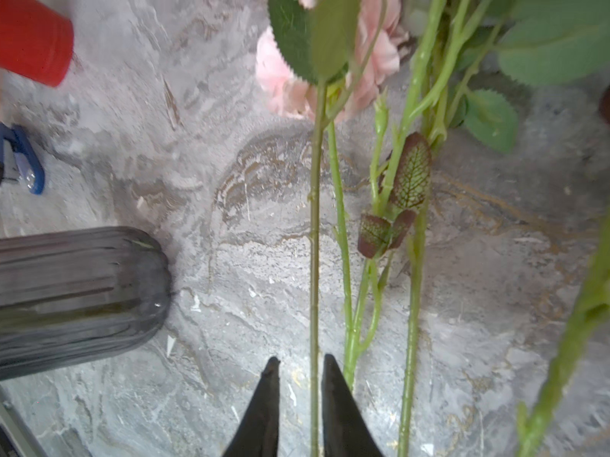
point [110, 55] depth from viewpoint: 29.5 centimeters.
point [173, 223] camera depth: 23.3 centimeters.
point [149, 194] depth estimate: 25.1 centimeters.
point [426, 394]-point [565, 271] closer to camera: Point [565, 271].
